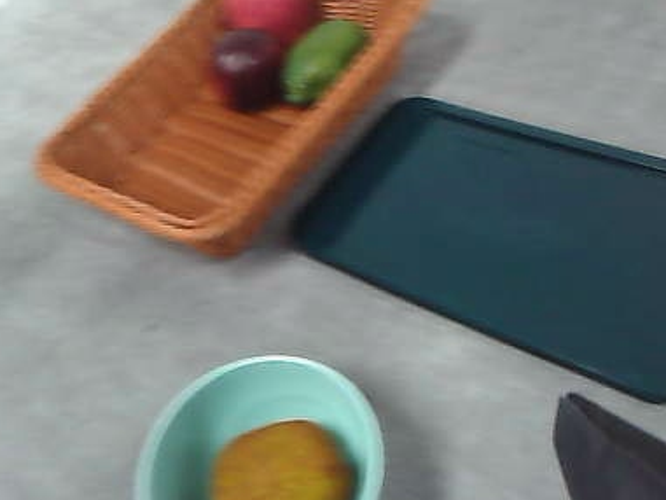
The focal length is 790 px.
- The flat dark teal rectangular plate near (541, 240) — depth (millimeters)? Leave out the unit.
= 499
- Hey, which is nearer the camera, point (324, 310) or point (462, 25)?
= point (324, 310)
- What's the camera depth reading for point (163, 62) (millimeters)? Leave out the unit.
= 620
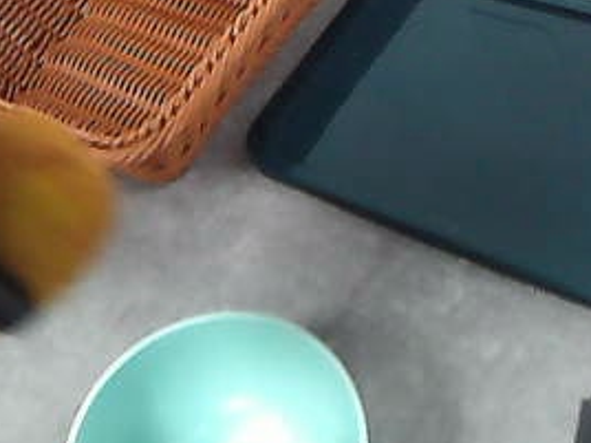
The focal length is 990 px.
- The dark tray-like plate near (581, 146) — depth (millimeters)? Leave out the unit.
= 475
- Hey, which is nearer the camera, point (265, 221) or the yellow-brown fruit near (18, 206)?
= yellow-brown fruit near (18, 206)
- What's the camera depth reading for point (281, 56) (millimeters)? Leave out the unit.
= 560
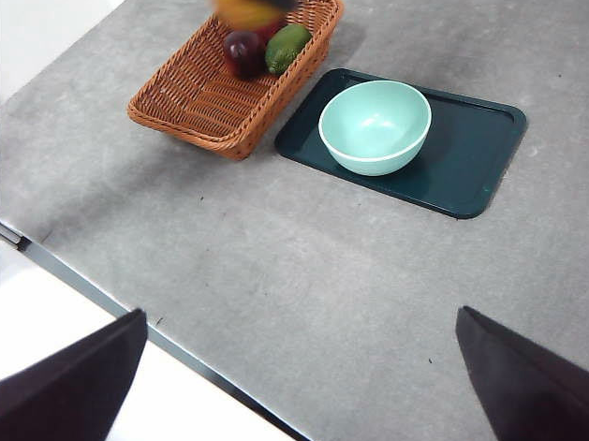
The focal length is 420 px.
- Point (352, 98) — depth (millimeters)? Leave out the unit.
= 495
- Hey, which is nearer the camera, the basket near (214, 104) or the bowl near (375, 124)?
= bowl
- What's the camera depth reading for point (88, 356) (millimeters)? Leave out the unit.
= 95
